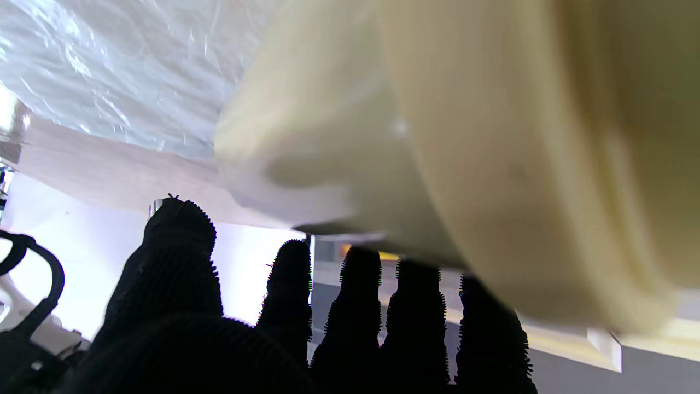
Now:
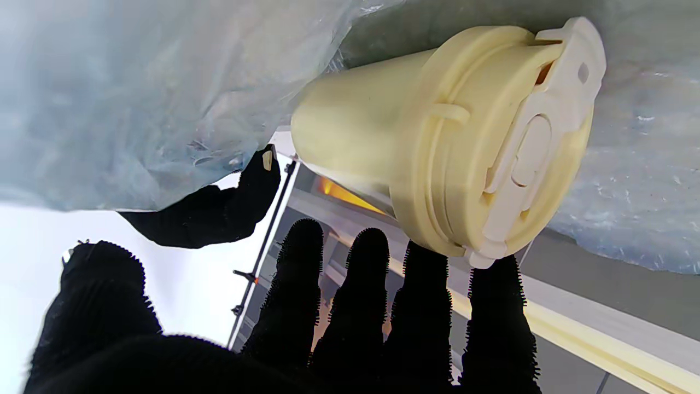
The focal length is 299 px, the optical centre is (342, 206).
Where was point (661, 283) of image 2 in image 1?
out of view
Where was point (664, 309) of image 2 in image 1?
out of view
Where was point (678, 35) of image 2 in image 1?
out of view
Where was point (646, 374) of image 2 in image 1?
out of view
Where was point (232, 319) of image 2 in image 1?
out of view
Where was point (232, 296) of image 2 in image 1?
out of view
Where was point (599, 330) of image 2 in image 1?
out of view
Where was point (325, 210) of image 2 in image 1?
hidden
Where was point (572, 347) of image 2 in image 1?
out of view
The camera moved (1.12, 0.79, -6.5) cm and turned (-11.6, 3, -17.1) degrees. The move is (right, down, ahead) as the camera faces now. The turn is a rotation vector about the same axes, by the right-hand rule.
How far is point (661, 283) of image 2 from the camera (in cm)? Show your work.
In image 1: out of view, so can't triangulate
Estimated depth ≈ 32.9 cm
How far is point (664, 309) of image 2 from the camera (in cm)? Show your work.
In image 1: out of view, so can't triangulate
Estimated depth ≈ 31.8 cm
